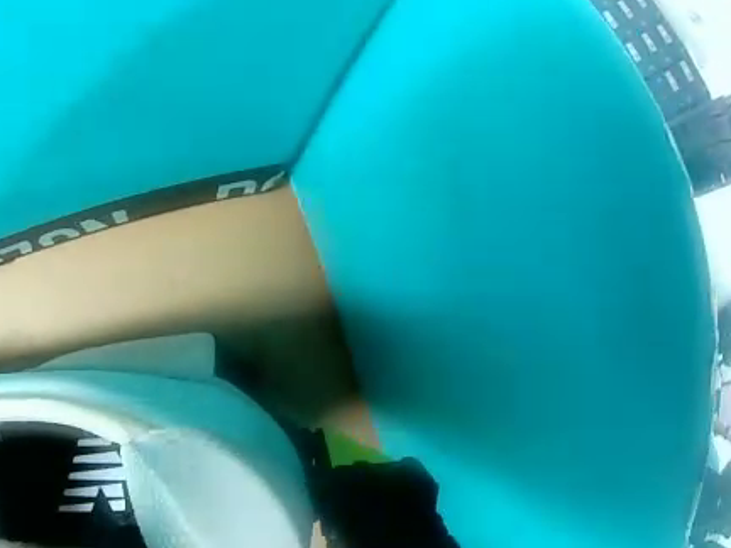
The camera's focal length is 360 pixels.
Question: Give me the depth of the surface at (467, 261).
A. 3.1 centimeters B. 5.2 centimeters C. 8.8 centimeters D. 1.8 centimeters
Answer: C. 8.8 centimeters

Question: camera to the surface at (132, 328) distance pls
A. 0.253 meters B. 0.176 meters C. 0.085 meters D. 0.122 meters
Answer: D. 0.122 meters

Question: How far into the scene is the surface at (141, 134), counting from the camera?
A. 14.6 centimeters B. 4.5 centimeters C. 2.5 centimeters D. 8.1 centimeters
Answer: D. 8.1 centimeters

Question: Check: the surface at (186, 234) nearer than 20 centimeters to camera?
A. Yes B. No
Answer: A. Yes

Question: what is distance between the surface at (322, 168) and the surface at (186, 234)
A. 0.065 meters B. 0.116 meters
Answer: A. 0.065 meters

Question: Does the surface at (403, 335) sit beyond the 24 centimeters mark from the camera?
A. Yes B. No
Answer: B. No

